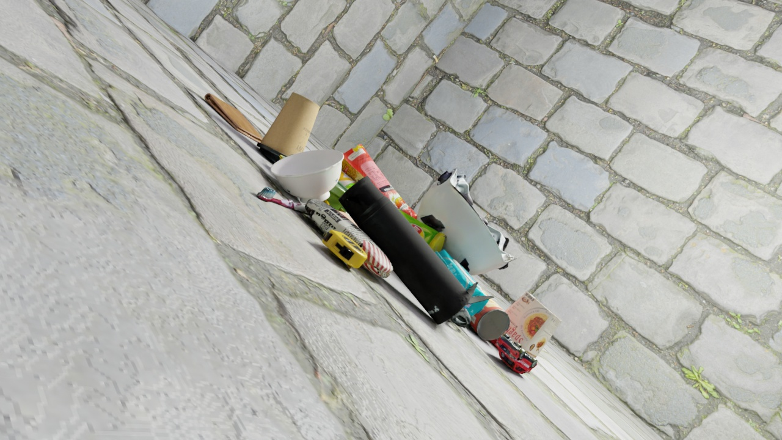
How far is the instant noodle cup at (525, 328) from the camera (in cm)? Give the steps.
Edges: (541, 303), (506, 365)
Real span across the line of sight ≈ 14.4 cm
Span in pixels = sqrt((541 - 506)^2 + (365 - 303)^2) = 71 px
Focal length ≈ 560 px
Depth = focal length * real span / span in pixels = 560 * 14.4 / 71 = 113.6 cm
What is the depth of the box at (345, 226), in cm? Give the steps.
Edges: (306, 201), (391, 272)
Real span across the line of sight ≈ 16.1 cm
Span in pixels = sqrt((391 - 306)^2 + (272 - 201)^2) = 111 px
Depth = focal length * real span / span in pixels = 560 * 16.1 / 111 = 81.2 cm
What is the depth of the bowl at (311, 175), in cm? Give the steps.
Edges: (270, 172), (341, 172)
Real span across the line of sight ≈ 11.4 cm
Span in pixels = 341 - 270 = 71 px
Depth = focal length * real span / span in pixels = 560 * 11.4 / 71 = 89.9 cm
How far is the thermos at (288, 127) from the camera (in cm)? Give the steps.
Edges: (311, 100), (271, 162)
Real span across the line of sight ≈ 14.4 cm
Span in pixels = sqrt((311 - 271)^2 + (162 - 100)^2) = 74 px
Depth = focal length * real span / span in pixels = 560 * 14.4 / 74 = 109.0 cm
